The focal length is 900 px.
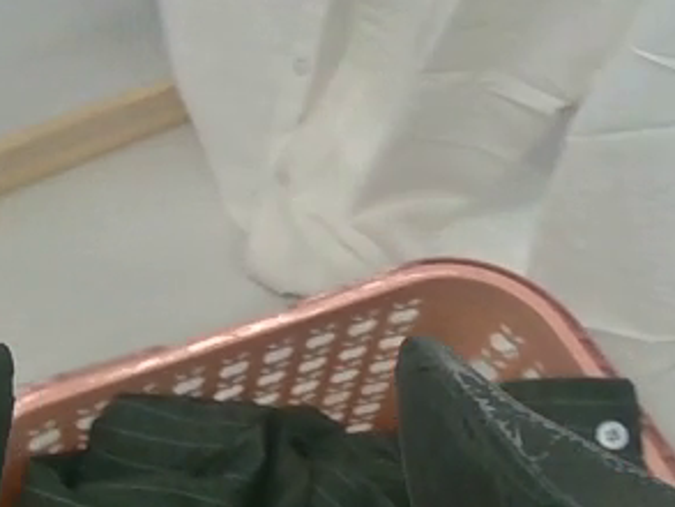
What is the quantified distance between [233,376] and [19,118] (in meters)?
0.33

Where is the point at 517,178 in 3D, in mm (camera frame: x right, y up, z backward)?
(119, 51, -612)

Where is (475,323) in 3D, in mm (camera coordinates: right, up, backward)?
(66, -33, -443)

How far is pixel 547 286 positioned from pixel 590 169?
85mm

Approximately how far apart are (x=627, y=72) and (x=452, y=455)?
346mm

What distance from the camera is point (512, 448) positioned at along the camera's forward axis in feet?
0.32

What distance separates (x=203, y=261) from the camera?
1.971ft

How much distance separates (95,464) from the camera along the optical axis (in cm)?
36.9

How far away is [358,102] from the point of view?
2.059ft

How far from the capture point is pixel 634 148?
0.44m

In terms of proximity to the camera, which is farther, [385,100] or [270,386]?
[385,100]

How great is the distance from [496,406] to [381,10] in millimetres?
496

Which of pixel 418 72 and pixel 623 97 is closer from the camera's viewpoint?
pixel 623 97

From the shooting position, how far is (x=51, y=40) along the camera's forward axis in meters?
0.69

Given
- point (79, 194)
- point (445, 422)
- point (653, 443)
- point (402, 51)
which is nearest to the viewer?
point (445, 422)

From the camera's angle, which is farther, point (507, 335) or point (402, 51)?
point (402, 51)

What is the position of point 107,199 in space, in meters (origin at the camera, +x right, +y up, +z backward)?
(-0.161, 0.038, -0.612)

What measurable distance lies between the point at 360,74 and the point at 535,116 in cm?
13.5

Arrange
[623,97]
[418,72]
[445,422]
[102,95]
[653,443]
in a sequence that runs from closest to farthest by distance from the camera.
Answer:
[445,422], [653,443], [623,97], [418,72], [102,95]

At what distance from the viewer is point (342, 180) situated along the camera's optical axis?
2.043 feet

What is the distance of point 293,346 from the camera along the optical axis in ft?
1.36

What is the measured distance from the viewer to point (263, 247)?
0.59m
